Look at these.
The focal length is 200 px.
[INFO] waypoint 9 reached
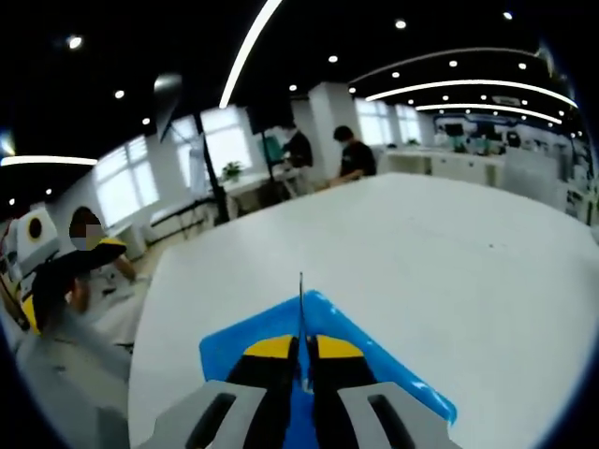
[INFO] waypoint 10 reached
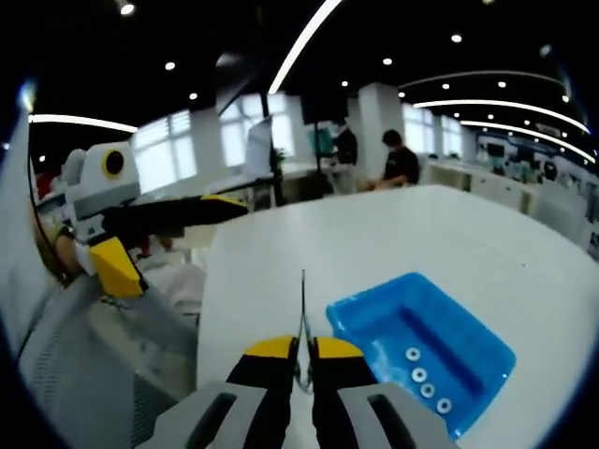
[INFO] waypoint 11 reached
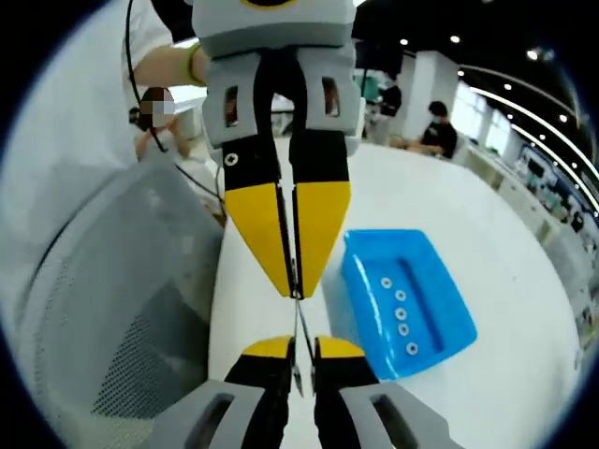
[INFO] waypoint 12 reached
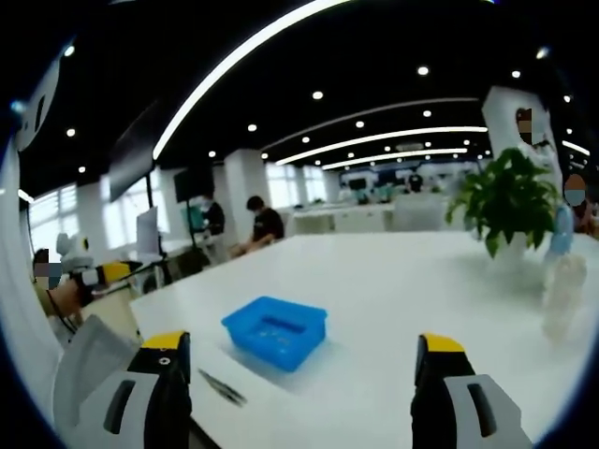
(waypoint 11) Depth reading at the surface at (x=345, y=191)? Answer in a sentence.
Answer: The estimated depth of the surface at (x=345, y=191) from the camera is 0.07 m.
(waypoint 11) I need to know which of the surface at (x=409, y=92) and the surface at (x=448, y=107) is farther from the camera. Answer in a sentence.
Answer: In terms of distance to the camera, between the surface at (x=409, y=92) and the surface at (x=448, y=107) the larger belongs to the surface at (x=409, y=92).
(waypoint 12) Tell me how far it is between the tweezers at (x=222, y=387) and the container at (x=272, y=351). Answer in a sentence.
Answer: The estimated distance from the container at (x=272, y=351) to the tweezers at (x=222, y=387) is 0.11 m.
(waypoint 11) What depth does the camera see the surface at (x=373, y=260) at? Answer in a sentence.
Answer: The range from the camera to the surface at (x=373, y=260) is 0.26 m.
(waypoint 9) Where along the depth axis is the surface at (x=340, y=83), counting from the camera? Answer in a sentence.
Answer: The distance between the lens and the surface at (x=340, y=83) is 3.03 m.
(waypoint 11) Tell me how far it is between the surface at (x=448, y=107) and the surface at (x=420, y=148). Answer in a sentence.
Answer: The distance from the surface at (x=448, y=107) to the surface at (x=420, y=148) is 2.35 m.
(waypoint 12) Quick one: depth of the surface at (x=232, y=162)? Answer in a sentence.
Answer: The surface at (x=232, y=162) lies at roughly 3.96 m from the camera.
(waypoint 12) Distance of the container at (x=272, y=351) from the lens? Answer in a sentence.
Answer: The estimated depth of the container at (x=272, y=351) from the camera is 0.26 m.
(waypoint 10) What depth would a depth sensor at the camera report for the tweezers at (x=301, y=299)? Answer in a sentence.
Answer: In camera coordinates, the tweezers at (x=301, y=299) has a depth of 0.27 m.
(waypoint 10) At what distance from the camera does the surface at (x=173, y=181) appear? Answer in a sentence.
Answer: The surface at (x=173, y=181) has a depth from the camera of 3.20 m.
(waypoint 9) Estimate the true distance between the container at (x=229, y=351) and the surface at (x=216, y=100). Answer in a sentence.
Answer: The 3D distance between the container at (x=229, y=351) and the surface at (x=216, y=100) comes to 4.35 m.
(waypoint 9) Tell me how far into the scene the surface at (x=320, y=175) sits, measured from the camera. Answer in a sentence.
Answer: Relative to the camera, the surface at (x=320, y=175) sits at a depth of 4.30 m.
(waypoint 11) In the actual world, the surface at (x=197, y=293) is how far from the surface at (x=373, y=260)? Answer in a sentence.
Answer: Between the surface at (x=197, y=293) and the surface at (x=373, y=260), the distance is 0.24 m.
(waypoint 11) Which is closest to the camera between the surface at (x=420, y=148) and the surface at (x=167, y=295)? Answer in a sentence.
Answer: Checking the surface at (x=420, y=148) against the surface at (x=167, y=295), the one with less depth is the surface at (x=167, y=295).
